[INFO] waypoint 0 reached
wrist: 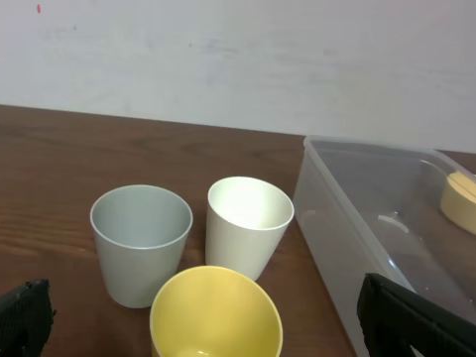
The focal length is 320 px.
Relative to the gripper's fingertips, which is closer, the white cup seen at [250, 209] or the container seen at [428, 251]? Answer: The white cup
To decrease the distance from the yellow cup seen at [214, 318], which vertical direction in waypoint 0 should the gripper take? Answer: Down
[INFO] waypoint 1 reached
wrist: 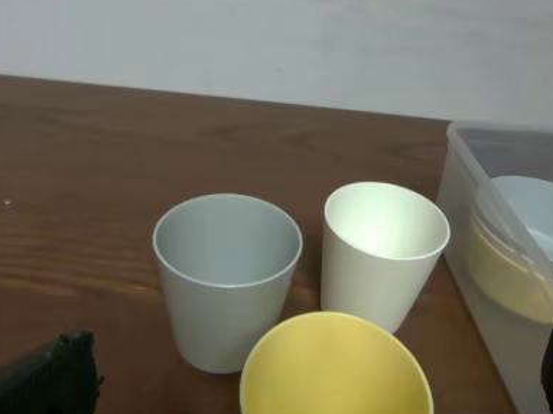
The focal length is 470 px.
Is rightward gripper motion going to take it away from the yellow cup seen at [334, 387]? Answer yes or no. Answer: No
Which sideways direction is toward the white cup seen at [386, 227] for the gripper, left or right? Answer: Right
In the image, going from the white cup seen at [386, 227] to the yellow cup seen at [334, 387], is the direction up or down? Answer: Down
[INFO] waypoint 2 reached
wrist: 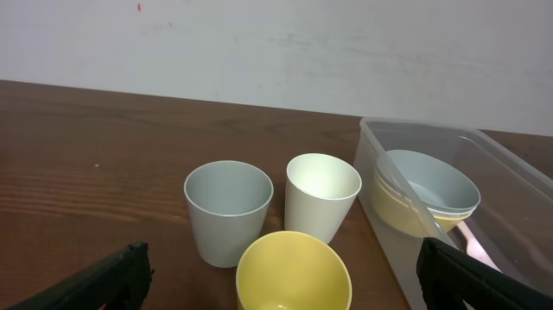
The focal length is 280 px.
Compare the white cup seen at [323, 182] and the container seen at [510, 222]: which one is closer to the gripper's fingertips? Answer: The white cup
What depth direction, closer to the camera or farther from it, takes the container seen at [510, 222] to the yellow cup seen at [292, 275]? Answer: Closer
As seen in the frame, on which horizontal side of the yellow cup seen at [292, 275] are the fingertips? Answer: Left
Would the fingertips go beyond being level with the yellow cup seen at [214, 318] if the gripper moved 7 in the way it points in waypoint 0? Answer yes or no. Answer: Yes
